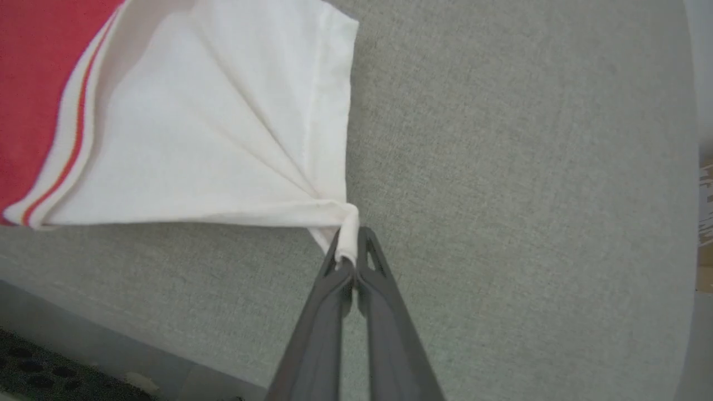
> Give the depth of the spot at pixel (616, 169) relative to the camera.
6.6 inches.
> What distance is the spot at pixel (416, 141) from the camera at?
5.6 inches.
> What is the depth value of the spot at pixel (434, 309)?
5.5 inches.
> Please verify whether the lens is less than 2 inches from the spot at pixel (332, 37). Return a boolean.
False
